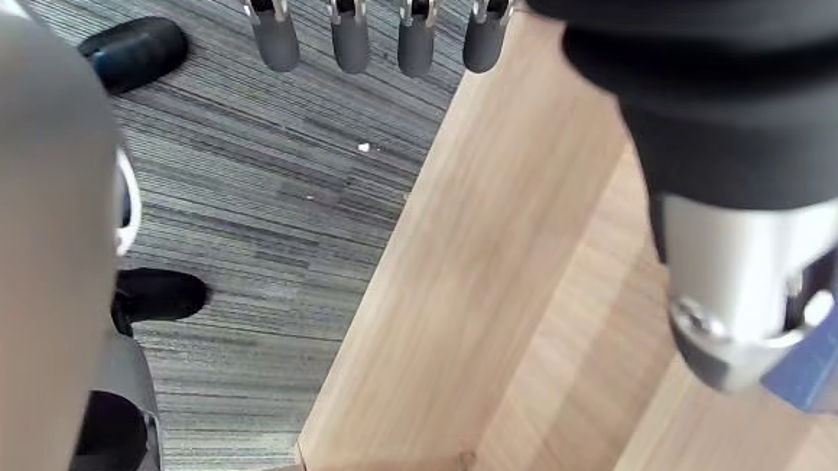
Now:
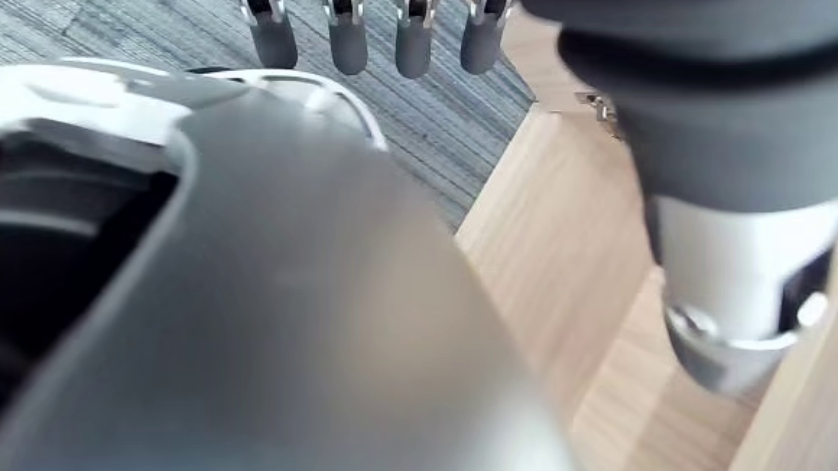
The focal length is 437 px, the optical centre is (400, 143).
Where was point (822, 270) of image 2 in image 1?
on the gripper
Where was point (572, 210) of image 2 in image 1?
[543, 108]
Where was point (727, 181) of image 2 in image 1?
on the gripper
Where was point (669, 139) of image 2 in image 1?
on the gripper
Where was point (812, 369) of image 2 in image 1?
hidden
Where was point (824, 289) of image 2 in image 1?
on the gripper
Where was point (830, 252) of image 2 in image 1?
on the gripper
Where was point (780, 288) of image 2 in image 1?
on the gripper
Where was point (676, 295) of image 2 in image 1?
on the gripper
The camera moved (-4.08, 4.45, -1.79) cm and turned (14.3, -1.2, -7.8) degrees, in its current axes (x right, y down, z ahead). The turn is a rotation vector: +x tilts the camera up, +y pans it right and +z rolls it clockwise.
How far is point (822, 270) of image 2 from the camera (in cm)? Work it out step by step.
In image 1: it moves with the camera, so can't triangulate
Estimated depth ~ 5.2 cm
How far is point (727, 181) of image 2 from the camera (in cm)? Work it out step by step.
In image 1: it moves with the camera, so can't triangulate
Estimated depth ~ 4.8 cm
